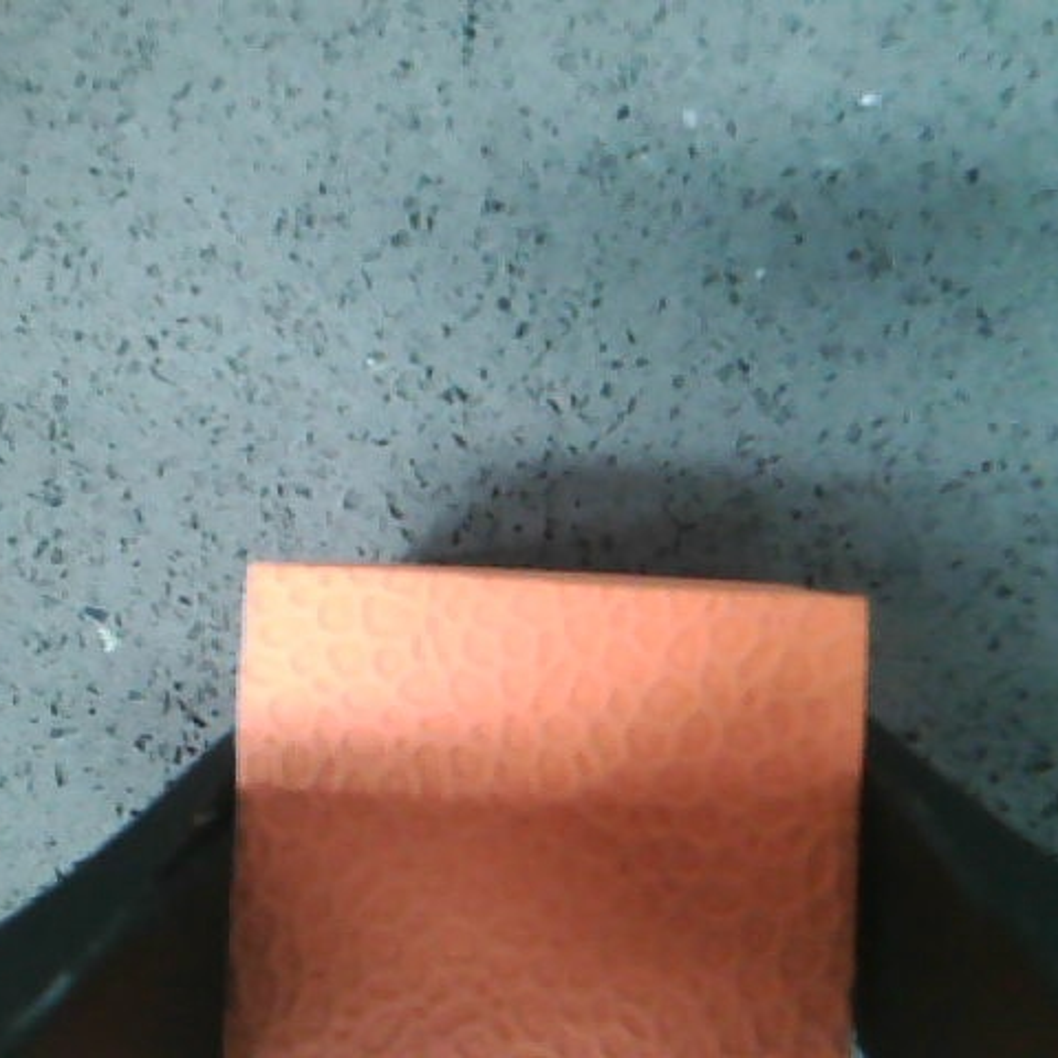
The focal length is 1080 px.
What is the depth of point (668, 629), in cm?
9.9
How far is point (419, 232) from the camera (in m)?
0.177
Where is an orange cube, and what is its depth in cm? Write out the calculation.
Position in the image: (552, 818)
Opposite edges: (238, 808), (857, 831)
Span in the image = sqrt((857 - 238)^2 + (831 - 808)^2) = 619 px
Actual span ≈ 5.4 cm
Distance from the camera = focal length * actual span / span in the image = 1080 * 5.4 / 619 = 9.4 cm
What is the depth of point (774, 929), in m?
0.094
